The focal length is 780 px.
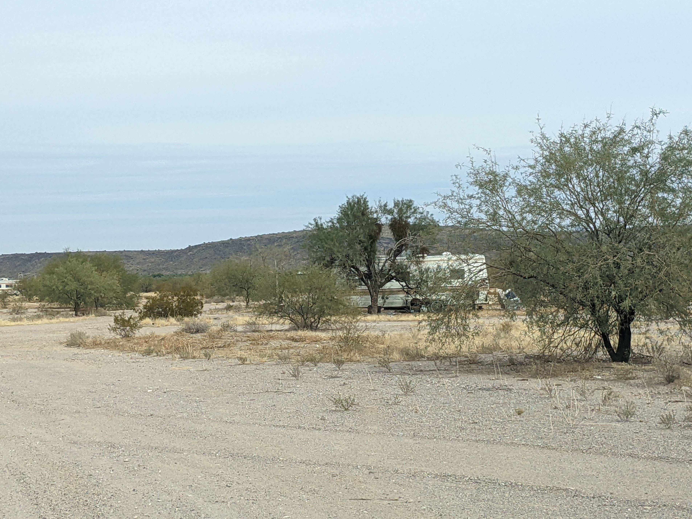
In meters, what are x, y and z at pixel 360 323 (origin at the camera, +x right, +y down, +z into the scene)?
(0.73, 3.27, 39.51)

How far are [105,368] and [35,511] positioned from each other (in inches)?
515

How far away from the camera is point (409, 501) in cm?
643

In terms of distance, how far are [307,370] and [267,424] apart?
689 cm

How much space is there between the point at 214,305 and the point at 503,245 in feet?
200

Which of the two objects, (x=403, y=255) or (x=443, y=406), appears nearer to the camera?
(x=443, y=406)

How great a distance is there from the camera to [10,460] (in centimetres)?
838

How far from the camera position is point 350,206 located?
51.8m

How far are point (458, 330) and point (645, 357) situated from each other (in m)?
4.32

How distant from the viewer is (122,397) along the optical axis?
1354 cm

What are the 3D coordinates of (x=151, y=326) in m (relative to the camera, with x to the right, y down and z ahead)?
(-10.01, 3.46, 39.92)

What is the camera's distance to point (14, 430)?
10299 mm

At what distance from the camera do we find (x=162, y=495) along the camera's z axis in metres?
6.77

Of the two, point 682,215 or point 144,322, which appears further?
point 144,322

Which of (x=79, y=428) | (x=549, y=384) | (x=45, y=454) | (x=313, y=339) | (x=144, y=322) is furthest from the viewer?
(x=144, y=322)

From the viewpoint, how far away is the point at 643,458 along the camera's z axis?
780cm

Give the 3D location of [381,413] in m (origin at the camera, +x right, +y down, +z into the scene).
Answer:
(0.51, 2.21, 11.17)

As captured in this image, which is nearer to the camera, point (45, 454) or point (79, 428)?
point (45, 454)

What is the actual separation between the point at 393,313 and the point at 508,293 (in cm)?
3348

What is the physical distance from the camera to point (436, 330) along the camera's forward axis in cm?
1662

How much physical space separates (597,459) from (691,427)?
217 cm

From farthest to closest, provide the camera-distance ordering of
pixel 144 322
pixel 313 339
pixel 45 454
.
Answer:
1. pixel 144 322
2. pixel 313 339
3. pixel 45 454

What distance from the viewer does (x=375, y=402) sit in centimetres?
1220
